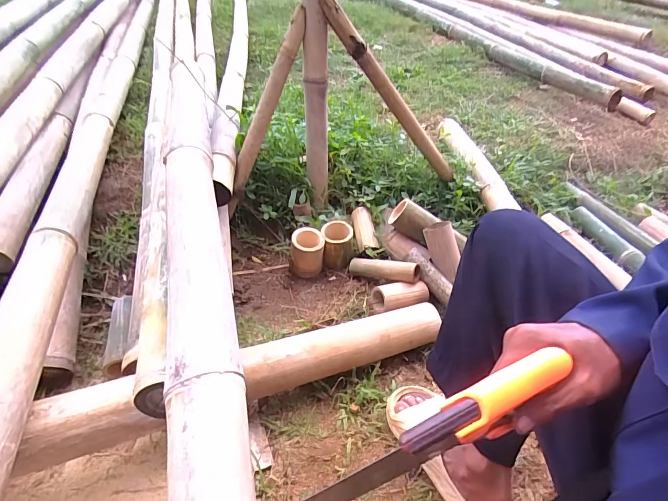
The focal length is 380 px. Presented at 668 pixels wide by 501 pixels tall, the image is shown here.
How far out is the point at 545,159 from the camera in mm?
1225

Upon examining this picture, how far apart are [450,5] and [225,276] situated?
237.7cm

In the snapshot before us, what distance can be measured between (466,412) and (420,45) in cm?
196.8

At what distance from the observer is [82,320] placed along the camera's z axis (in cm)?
84.2

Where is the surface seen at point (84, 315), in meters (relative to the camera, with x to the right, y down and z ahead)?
(-0.519, 0.140, 0.849)

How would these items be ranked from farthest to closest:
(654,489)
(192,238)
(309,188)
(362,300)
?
(309,188) → (362,300) → (192,238) → (654,489)

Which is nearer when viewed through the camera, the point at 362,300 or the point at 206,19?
the point at 362,300

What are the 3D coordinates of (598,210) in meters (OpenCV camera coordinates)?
(0.831, -0.124, 1.135)

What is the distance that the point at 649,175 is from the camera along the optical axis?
1.259m

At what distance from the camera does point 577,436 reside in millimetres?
364

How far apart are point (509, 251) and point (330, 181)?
2.292 feet

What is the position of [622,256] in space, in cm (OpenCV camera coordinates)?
(78.7, 1.7, 97.4)

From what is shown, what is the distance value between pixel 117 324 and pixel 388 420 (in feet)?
1.805

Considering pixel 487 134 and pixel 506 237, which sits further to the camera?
pixel 487 134

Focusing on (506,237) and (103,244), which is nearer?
(506,237)

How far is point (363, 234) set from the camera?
1008 millimetres

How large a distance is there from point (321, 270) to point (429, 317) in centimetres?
29.6

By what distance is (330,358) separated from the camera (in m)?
0.683

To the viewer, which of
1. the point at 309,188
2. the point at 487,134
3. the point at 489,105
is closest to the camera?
the point at 309,188

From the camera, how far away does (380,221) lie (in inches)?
41.01

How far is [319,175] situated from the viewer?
1.052 meters

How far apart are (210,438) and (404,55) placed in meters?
1.867

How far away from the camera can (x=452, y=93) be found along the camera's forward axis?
1.536 meters
